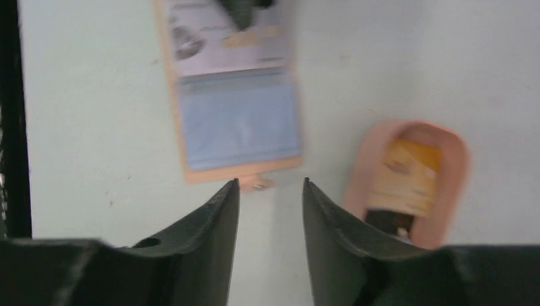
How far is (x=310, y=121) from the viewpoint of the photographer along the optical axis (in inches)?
10.26

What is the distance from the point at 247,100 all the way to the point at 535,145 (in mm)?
351

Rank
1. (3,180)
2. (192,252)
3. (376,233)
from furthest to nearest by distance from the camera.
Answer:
(3,180)
(376,233)
(192,252)

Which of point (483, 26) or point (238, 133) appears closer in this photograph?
point (238, 133)

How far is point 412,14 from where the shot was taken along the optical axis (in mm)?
268

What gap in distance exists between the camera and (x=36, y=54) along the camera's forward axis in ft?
0.67

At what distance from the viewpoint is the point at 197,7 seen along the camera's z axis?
0.22 metres

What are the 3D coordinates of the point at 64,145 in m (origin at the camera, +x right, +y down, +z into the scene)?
(-0.155, -0.006, 0.216)

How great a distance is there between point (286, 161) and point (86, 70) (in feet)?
0.57

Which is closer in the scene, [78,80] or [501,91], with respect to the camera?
[78,80]

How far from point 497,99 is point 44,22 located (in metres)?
0.43

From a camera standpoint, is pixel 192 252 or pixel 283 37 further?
pixel 283 37

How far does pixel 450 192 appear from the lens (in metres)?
0.27

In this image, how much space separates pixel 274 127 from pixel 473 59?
0.739ft

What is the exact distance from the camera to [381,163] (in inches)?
10.40

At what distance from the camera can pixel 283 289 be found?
284 millimetres

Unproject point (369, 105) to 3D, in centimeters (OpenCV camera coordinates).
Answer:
(9.5, -4.5, 27.3)

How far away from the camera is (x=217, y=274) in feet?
0.29

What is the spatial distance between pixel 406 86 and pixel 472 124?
0.10 meters

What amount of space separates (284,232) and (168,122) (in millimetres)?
145

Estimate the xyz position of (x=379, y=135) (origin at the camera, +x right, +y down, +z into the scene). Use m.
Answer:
(0.098, -0.015, 0.253)

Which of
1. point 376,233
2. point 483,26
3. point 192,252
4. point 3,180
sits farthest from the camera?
point 483,26

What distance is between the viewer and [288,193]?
0.877 ft
